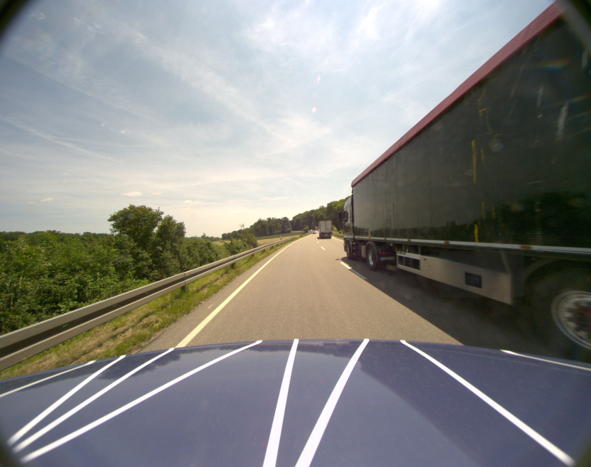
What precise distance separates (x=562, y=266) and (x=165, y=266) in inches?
569

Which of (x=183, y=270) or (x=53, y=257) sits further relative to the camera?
(x=183, y=270)

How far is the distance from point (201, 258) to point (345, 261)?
1137 centimetres

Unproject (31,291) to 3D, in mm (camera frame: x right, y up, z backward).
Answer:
(-7293, -1539, -5710)

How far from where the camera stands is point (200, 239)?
17.4 m

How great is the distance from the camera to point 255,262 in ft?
39.4

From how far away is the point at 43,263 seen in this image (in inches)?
293

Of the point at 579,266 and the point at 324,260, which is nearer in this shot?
the point at 579,266

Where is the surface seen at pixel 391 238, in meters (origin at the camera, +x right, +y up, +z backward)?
(2.83, -0.09, -6.18)

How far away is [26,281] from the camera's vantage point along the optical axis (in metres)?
6.36

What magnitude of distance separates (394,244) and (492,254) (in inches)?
119

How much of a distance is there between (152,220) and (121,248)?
2504 millimetres

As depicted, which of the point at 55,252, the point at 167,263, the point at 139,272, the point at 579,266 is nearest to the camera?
the point at 579,266

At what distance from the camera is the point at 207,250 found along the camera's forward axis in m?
16.2

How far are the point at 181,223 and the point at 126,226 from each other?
3674 millimetres

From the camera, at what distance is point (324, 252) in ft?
56.9

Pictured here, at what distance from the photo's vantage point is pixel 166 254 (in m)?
12.0

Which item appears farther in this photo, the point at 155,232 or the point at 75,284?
the point at 155,232

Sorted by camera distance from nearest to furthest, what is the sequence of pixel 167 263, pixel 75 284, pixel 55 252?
1. pixel 75 284
2. pixel 55 252
3. pixel 167 263

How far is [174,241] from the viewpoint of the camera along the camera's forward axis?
13.7 m

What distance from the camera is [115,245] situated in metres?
9.07

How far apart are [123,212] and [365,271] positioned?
13.6 metres

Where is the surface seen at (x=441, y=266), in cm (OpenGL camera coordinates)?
(389, -82, -557)
